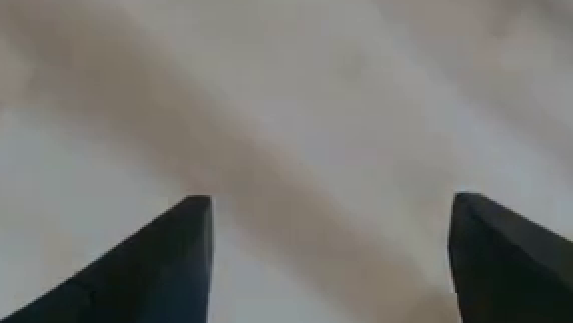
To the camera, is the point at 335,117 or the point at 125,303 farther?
the point at 335,117

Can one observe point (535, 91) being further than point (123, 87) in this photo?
Yes

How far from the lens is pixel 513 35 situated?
0.263 metres

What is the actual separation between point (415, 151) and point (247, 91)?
0.253 feet

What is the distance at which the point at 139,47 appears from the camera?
0.807ft

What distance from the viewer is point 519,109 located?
0.909 feet

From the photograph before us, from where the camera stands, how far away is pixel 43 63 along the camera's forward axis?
0.801 feet

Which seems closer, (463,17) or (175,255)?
(175,255)

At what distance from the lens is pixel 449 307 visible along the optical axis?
1.040 ft

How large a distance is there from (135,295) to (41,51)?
0.642 ft

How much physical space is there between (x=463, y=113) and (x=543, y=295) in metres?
0.206

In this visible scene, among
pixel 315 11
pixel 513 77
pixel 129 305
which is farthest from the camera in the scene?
pixel 513 77

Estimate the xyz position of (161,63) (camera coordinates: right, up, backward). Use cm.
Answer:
(-4.9, 3.8, -25.0)

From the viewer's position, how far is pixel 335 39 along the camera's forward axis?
254 millimetres

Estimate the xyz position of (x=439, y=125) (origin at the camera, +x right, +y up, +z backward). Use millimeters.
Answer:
(64, 16, -276)

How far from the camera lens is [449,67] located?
26.5 centimetres

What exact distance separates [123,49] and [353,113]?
0.314 feet

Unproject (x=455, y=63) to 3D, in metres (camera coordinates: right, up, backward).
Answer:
(0.069, 0.040, -0.265)

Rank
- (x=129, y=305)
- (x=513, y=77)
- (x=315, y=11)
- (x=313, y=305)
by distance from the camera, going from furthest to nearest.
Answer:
(x=313, y=305), (x=513, y=77), (x=315, y=11), (x=129, y=305)

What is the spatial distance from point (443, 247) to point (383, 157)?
0.056 meters

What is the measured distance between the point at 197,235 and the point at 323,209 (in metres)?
0.198

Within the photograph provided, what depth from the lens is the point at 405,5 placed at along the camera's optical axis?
252 mm

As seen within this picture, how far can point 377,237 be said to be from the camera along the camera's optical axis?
0.295 meters
